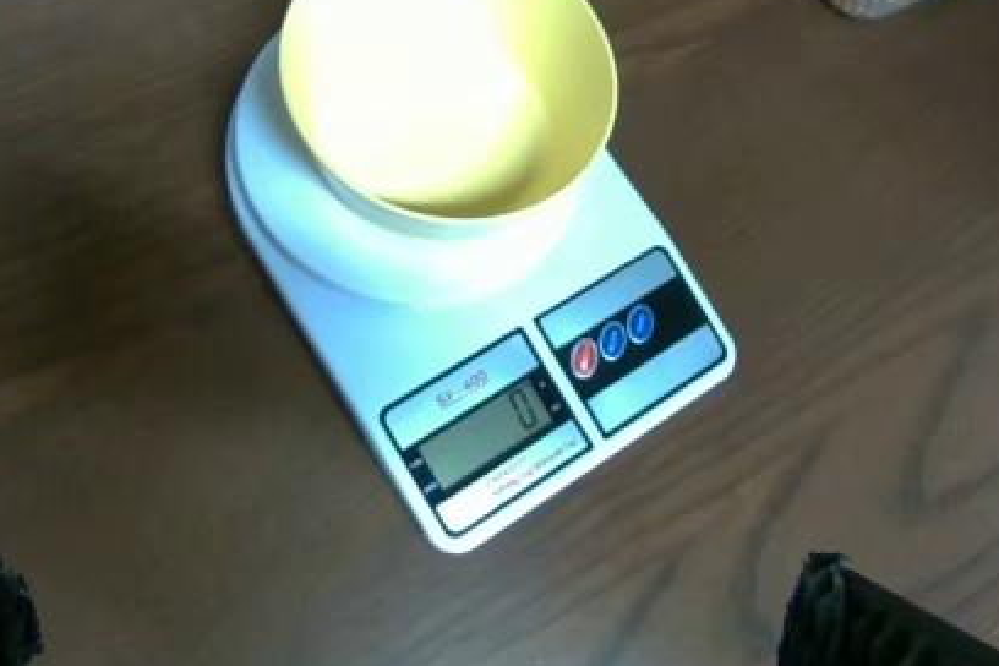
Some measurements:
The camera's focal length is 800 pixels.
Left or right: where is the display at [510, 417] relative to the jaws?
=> It's right for the display at [510, 417].
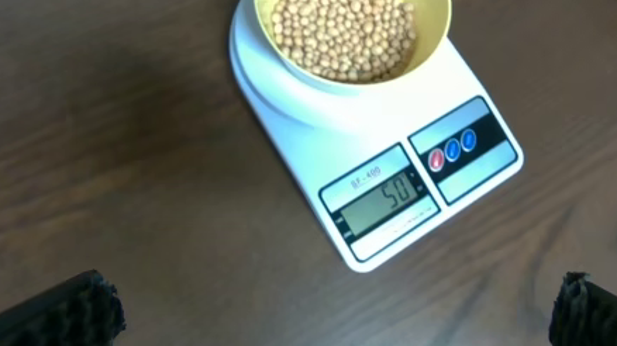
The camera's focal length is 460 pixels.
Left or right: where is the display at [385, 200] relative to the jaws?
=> It's right for the display at [385, 200].
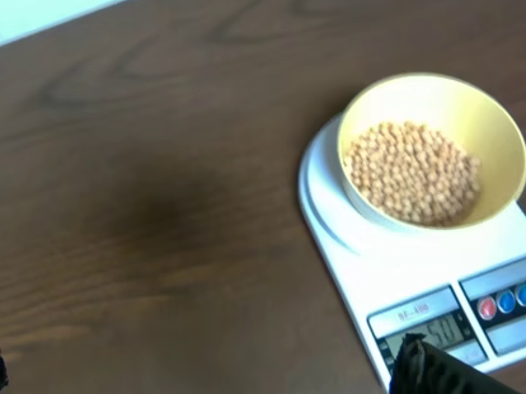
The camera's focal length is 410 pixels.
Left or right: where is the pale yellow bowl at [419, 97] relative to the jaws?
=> It's right for the pale yellow bowl at [419, 97].
